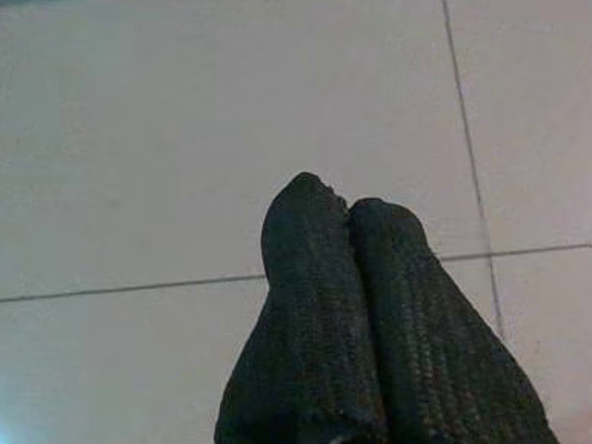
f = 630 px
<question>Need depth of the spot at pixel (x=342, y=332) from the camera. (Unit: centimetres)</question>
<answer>Roughly 6.5 centimetres from the viewpoint.</answer>
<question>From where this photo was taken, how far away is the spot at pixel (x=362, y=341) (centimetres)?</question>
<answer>I'd say 6.6 centimetres.</answer>
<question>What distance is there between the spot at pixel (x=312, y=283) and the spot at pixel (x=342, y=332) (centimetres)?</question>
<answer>I get 0.7 centimetres.</answer>
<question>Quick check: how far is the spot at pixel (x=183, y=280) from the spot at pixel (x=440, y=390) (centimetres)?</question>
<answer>Estimated: 61.9 centimetres.</answer>
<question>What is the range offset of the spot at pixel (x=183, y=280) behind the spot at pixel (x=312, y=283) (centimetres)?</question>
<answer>Depth difference is 59.3 centimetres.</answer>
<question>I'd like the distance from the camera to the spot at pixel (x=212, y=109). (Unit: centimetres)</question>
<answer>Approximately 71.5 centimetres.</answer>
